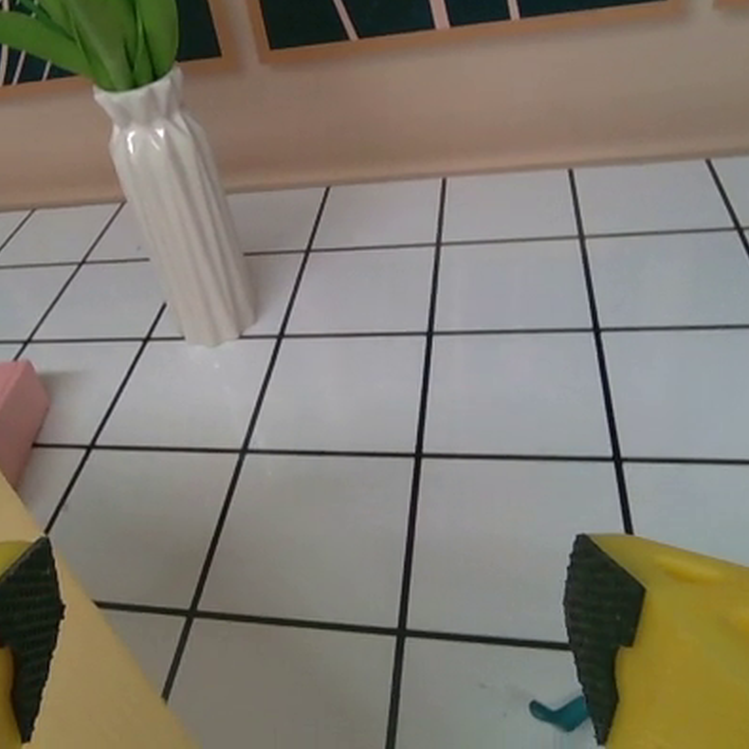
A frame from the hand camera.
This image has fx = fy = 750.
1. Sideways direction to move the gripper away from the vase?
right
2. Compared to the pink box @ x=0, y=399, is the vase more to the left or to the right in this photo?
right
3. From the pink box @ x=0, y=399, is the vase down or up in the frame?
up
